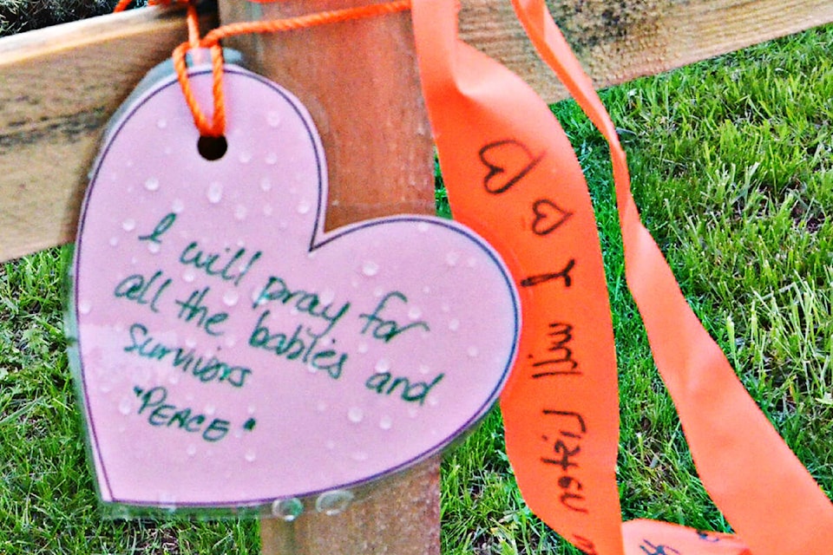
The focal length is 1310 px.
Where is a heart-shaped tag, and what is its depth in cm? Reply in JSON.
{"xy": [268, 312], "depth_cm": 27.6}
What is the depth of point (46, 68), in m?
0.273
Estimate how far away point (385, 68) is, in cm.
28.0
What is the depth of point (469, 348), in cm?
28.5
